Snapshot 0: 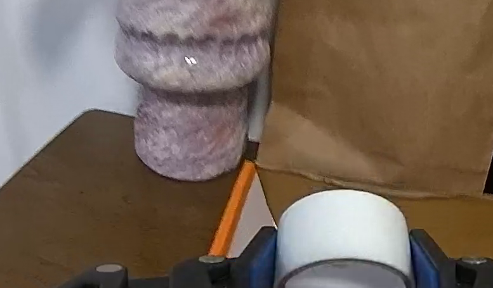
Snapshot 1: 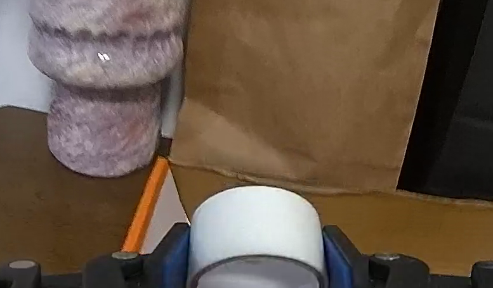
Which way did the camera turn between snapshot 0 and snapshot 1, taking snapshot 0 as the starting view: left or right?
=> Right.
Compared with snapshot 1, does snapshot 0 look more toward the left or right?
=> Left.
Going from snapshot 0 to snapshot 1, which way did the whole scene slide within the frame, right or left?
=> Left.
